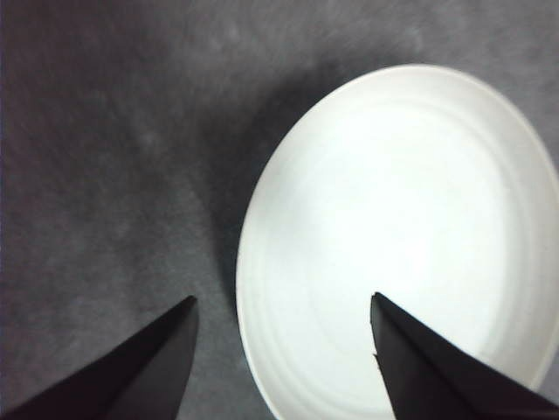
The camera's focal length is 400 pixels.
distance from camera to the surface at x=380, y=269 (inches)	8.8
the surface at x=256, y=333 depth (inches)	7.4
camera range to the surface at x=182, y=339 (inches)	4.1
camera range to the surface at x=97, y=263 (inches)	7.3
